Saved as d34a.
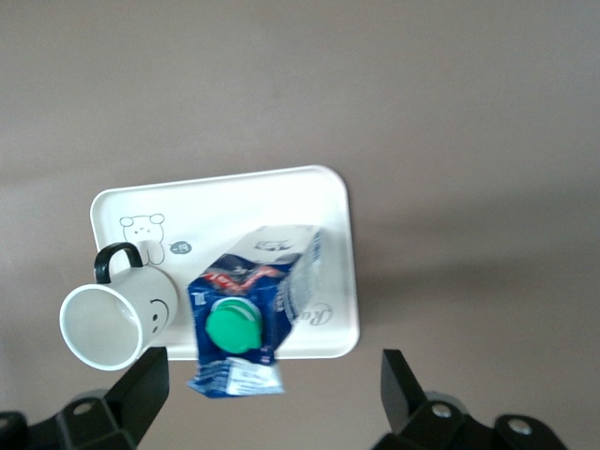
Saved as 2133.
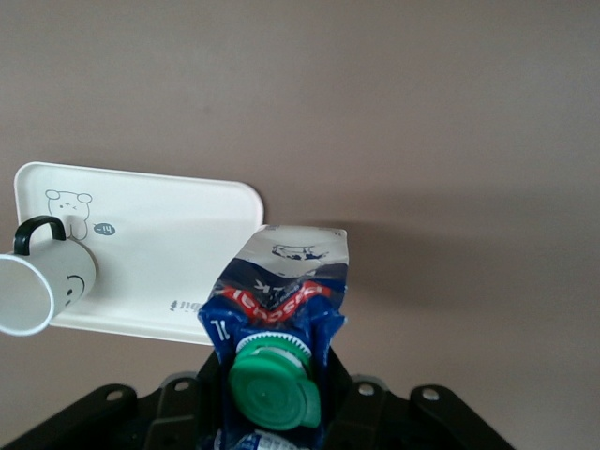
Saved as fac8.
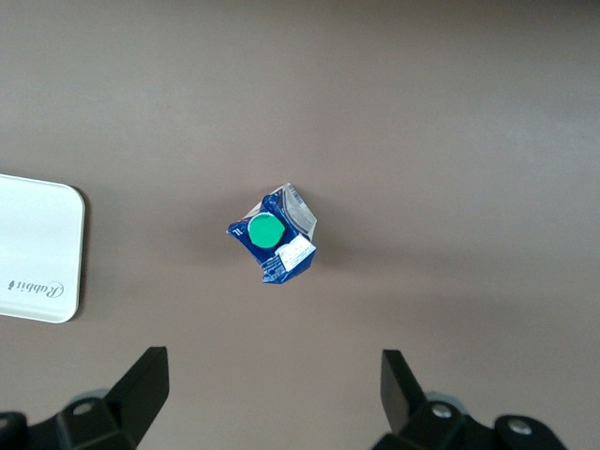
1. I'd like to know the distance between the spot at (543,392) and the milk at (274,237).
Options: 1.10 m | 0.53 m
0.53 m
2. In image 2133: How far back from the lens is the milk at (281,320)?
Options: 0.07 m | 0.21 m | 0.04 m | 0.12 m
0.12 m
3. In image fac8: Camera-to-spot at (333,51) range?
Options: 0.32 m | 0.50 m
0.50 m
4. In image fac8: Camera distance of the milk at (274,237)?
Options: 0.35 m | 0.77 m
0.35 m
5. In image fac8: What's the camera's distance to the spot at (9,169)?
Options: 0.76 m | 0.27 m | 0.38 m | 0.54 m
0.54 m
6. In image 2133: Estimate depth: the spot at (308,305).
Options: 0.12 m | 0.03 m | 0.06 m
0.12 m
